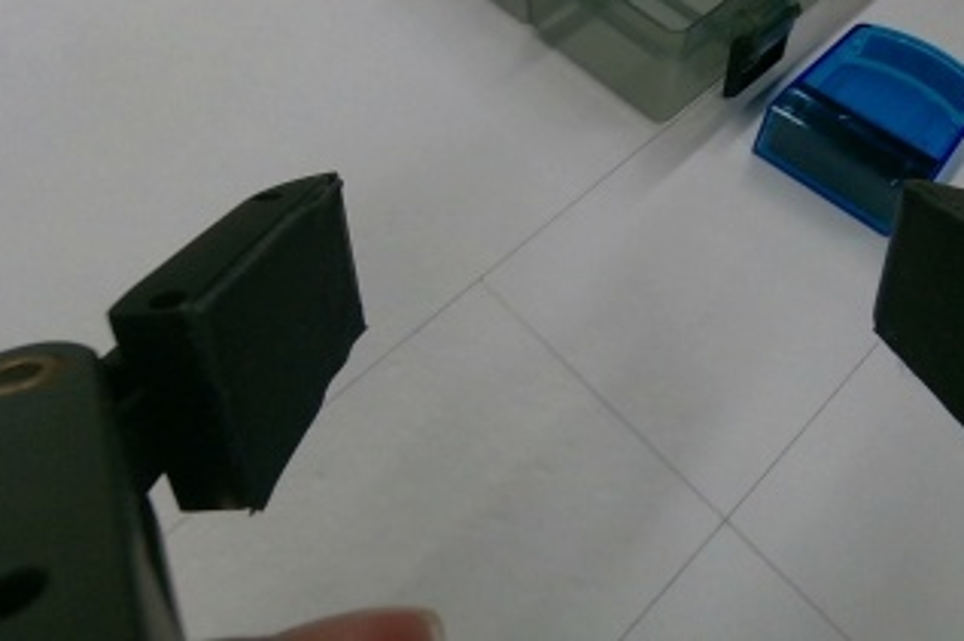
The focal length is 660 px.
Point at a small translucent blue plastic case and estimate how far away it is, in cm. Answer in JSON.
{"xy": [868, 123], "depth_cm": 19.2}
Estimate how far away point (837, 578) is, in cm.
15.6
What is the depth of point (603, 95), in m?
0.227
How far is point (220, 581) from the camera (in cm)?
15.6
